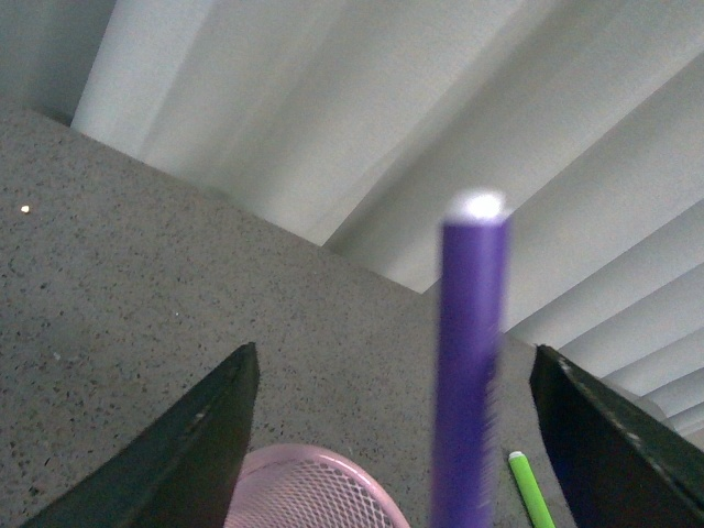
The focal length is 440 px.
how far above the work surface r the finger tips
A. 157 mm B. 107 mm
A. 157 mm
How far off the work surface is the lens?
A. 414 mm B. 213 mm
B. 213 mm
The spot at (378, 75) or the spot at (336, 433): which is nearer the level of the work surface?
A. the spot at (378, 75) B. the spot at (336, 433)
B. the spot at (336, 433)
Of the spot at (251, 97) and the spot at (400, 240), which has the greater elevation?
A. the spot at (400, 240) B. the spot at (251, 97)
B. the spot at (251, 97)
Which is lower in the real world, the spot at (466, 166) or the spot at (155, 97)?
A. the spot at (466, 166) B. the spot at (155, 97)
B. the spot at (155, 97)
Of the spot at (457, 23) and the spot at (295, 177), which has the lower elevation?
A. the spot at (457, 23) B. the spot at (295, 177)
B. the spot at (295, 177)
